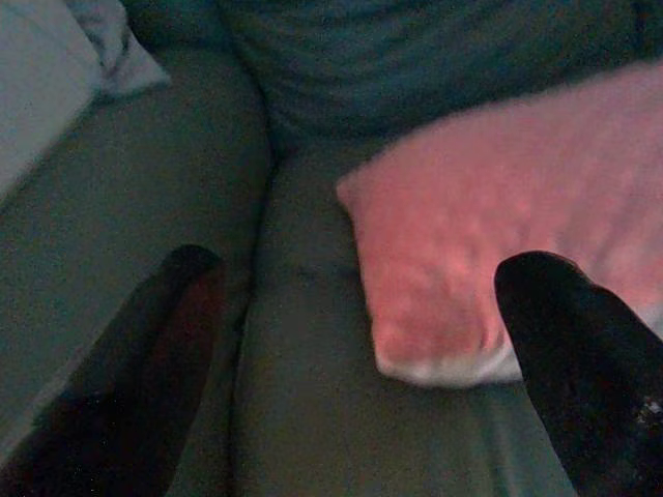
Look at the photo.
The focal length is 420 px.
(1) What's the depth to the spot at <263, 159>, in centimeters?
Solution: 52.4 centimeters.
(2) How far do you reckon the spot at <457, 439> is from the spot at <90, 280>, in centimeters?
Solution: 24.0 centimeters.
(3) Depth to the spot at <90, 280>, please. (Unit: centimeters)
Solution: 26.9 centimeters.
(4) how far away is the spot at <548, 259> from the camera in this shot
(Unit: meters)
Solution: 0.088 meters.
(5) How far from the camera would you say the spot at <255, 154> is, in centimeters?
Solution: 50.3 centimeters.
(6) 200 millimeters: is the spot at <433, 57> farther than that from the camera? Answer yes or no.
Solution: Yes.
